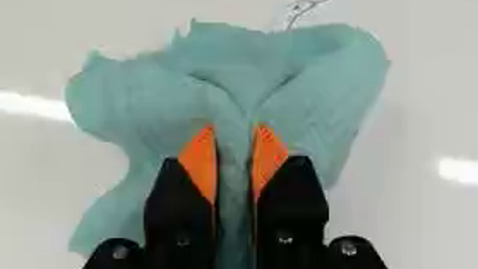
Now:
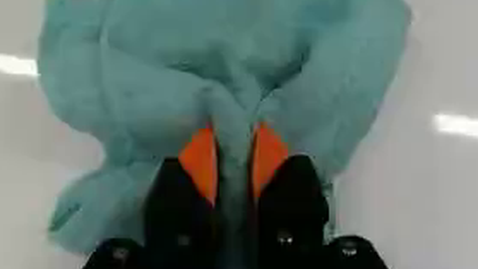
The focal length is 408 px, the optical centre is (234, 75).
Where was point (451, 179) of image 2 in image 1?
[429, 220]
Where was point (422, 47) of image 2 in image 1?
[405, 108]
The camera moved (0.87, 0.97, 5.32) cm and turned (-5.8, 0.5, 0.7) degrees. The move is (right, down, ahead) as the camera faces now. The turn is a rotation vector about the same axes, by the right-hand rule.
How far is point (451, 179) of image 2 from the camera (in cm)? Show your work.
In image 1: (429, 220)
Lens distortion: small
Corrected for the turn = (429, 220) rotated by (5.8, -0.5, -0.7) degrees = (420, 172)
Disparity in x = 420 - 451 = -31 px
Pixels from centre = 420 - 234 = 186 px
Depth = (focal length * move right - pixels from centre * move ahead) / disparity = (408 * 0.87 - 186 * 5.32) / (-31) = (354.96 - 989.52) / (-31) = -634.56 / (-31) = 20.5 cm
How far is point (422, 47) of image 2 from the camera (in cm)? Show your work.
In image 1: (405, 108)
Lens distortion: small
Corrected for the turn = (405, 108) rotated by (5.8, -0.5, -0.7) degrees = (400, 65)
Disparity in x = 400 - 422 = -22 px
Pixels from centre = 400 - 234 = 166 px
Depth = (focal length * move right - pixels from centre * move ahead) / disparity = (408 * 0.87 - 166 * 5.32) / (-22) = (354.96 - 883.12) / (-22) = -528.16 / (-22) = 24.0 cm
